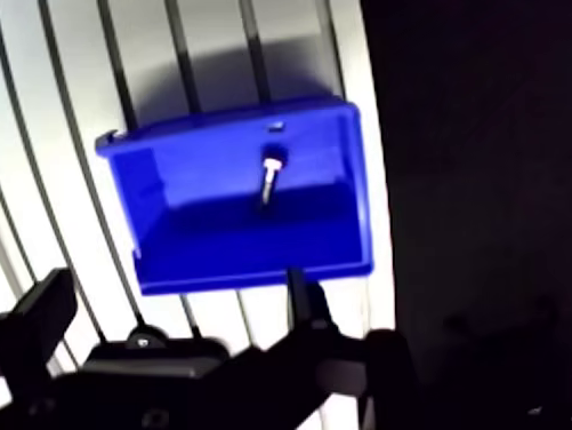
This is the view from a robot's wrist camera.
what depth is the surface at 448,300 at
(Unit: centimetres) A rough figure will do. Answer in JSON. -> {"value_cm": 137}
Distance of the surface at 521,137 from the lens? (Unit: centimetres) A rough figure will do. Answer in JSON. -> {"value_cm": 115}
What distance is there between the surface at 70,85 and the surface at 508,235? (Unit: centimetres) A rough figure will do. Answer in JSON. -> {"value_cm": 133}
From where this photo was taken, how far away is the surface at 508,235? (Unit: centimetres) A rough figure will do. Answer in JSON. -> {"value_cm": 128}
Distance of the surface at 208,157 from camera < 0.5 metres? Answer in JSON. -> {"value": true}
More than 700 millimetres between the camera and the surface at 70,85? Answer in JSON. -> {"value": false}
